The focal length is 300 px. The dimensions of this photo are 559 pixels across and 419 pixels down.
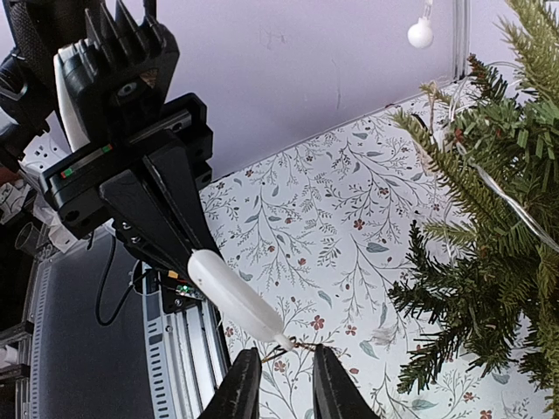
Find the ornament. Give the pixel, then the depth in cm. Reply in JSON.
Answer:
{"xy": [231, 298], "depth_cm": 7.7}

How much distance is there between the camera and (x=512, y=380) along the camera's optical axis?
24.2 cm

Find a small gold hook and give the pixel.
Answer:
[297,346]

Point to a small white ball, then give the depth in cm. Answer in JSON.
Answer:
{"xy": [420, 35], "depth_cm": 13.3}

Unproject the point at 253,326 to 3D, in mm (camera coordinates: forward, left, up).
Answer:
(77, 7, -32)

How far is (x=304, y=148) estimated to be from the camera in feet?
1.94

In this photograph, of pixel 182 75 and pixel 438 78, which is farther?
pixel 438 78

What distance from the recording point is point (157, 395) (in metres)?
0.36

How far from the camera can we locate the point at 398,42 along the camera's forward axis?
551mm

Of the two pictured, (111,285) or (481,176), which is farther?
(111,285)

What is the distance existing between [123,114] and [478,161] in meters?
0.14

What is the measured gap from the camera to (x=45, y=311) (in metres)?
0.53

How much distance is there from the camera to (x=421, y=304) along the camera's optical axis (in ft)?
0.56

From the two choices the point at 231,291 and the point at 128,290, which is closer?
the point at 231,291

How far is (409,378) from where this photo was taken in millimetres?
164

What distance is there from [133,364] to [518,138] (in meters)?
0.54

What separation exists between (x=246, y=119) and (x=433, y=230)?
19.26 inches

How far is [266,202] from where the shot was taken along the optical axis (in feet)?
1.74

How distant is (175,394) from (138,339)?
4.93 inches

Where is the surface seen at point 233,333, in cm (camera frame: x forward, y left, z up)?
(39.9, 6.8, -17.9)
